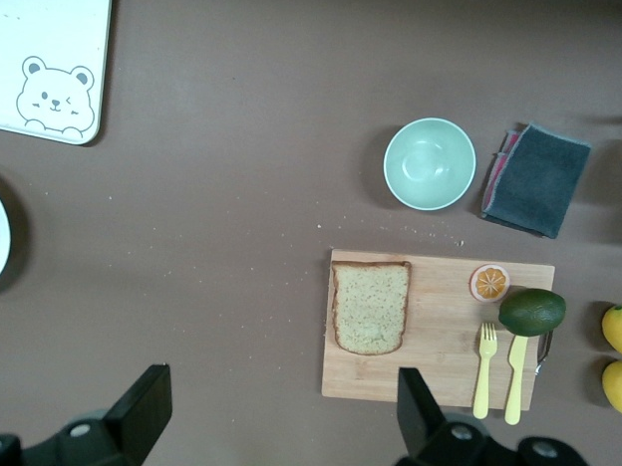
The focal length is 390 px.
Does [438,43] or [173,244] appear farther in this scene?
[173,244]

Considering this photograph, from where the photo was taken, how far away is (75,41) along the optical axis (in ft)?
1.809

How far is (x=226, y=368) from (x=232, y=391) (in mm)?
41

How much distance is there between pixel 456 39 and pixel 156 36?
42.0 cm

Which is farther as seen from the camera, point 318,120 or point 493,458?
point 318,120

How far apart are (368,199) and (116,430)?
1.612 ft

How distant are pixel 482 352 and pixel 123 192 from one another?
597 millimetres

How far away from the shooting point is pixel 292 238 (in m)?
0.585

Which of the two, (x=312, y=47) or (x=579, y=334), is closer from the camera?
(x=312, y=47)

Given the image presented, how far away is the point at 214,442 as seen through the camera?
0.646m

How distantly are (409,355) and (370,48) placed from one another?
0.457 m

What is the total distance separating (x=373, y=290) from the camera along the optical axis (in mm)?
557

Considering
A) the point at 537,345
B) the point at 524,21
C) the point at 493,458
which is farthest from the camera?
the point at 537,345

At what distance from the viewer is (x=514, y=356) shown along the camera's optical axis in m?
0.579

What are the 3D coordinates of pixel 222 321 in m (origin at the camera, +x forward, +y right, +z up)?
(0.611, -0.140, -0.140)

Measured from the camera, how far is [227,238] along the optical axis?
1.934 feet

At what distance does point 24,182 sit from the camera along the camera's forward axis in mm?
591

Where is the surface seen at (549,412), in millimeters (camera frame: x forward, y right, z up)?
(607, 383, -289)

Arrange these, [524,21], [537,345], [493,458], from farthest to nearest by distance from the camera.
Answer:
1. [537,345]
2. [524,21]
3. [493,458]

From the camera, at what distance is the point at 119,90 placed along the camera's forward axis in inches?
22.14

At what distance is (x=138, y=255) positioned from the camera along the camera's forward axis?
1.973 feet

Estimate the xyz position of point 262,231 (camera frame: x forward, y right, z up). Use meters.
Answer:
(0.585, -0.073, 0.002)

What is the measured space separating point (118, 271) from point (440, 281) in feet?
1.632
